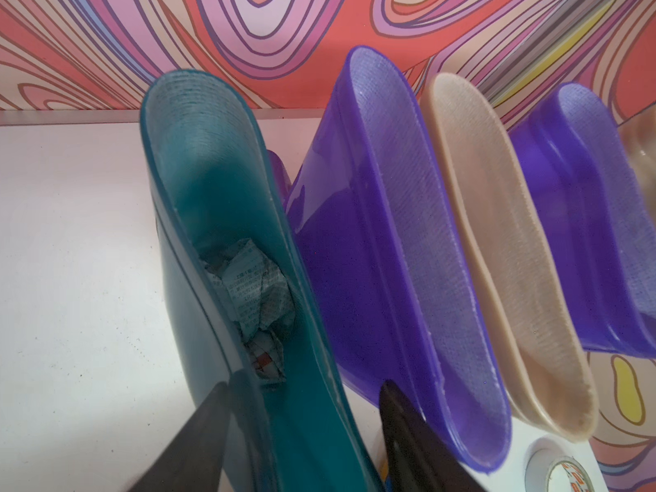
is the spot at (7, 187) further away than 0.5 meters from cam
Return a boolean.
false
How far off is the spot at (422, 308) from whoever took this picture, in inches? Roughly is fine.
approximately 4 inches
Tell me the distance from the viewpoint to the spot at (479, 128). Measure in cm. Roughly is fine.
approximately 16 centimeters
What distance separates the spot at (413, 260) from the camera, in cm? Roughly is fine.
approximately 12 centimeters
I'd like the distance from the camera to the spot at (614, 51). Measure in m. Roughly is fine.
approximately 0.42 meters
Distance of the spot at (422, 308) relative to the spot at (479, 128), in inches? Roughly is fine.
approximately 4 inches
